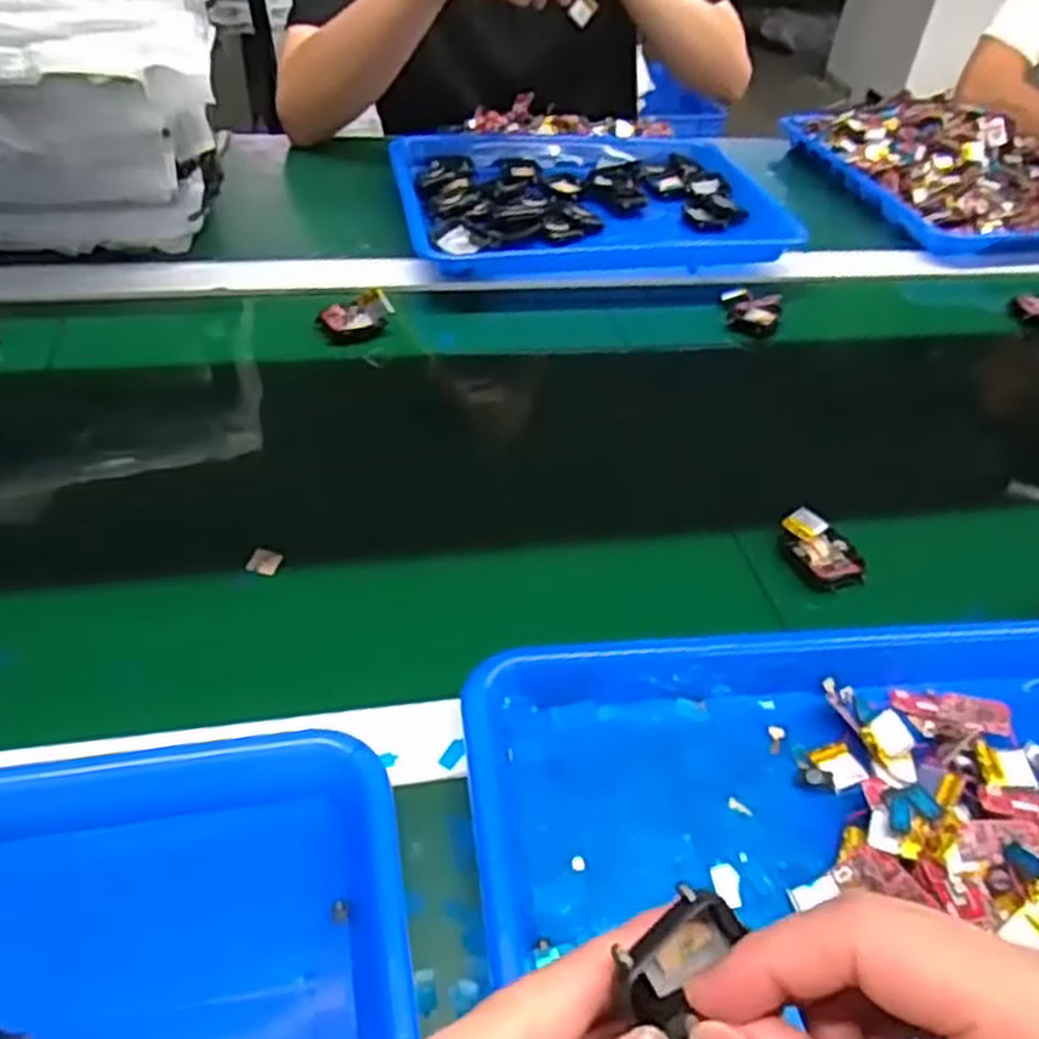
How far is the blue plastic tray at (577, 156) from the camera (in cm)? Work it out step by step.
Opposite edges: (404, 224), (802, 224)
Real span: about 36.5 cm
Apparent span = 802 - 404 = 398 px
Focal length: about 890 px
Depth = focal length * real span / apparent span = 890 * 36.5 / 398 = 81.6 cm
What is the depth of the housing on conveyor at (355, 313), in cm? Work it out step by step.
Opposite edges: (323, 333), (391, 305)
Real span: about 5.5 cm
Apparent span = sqrt((391 - 323)^2 + (333 - 305)^2) = 74 px
Depth = focal length * real span / apparent span = 890 * 5.5 / 74 = 66.1 cm
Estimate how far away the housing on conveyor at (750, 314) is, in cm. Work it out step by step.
Opposite edges: (719, 303), (781, 303)
Real span: about 5.0 cm
Apparent span = 781 - 719 = 62 px
Depth = focal length * real span / apparent span = 890 * 5.0 / 62 = 71.8 cm
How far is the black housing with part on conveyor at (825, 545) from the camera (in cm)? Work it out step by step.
Opposite edges: (782, 517), (855, 584)
Real span: about 5.8 cm
Apparent span = sqrt((855 - 782)^2 + (584 - 517)^2) = 99 px
Depth = focal length * real span / apparent span = 890 * 5.8 / 99 = 52.1 cm
